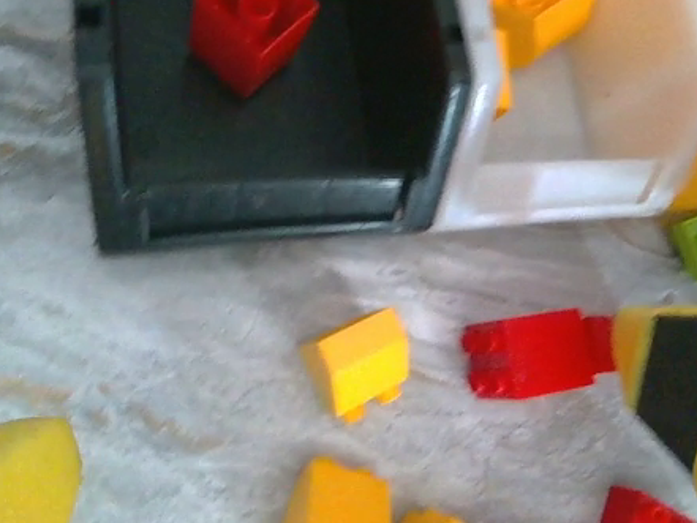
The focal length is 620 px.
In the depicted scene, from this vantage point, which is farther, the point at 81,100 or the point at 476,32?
the point at 476,32

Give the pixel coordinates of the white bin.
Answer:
(623, 149)

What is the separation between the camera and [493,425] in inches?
10.48

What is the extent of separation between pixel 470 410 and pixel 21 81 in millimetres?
220

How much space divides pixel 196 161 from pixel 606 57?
0.200m

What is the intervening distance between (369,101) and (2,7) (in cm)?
14.7

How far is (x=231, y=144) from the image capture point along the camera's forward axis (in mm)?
251

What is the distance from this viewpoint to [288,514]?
0.755 ft

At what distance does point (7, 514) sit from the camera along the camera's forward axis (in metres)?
0.082

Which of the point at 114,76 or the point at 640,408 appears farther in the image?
the point at 640,408

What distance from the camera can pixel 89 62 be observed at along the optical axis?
0.537 feet

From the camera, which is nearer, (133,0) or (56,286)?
(56,286)

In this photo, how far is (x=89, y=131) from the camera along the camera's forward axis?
175mm

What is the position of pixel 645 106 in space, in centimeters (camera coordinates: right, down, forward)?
(13.5, -7.0, 27.1)

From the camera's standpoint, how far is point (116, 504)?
21.8 centimetres

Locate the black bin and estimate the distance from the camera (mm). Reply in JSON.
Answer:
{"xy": [117, 180], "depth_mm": 187}

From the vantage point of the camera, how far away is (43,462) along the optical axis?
0.292 feet

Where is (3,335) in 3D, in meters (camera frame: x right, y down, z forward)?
(-0.117, 0.025, 0.217)

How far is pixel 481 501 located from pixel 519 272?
100 mm
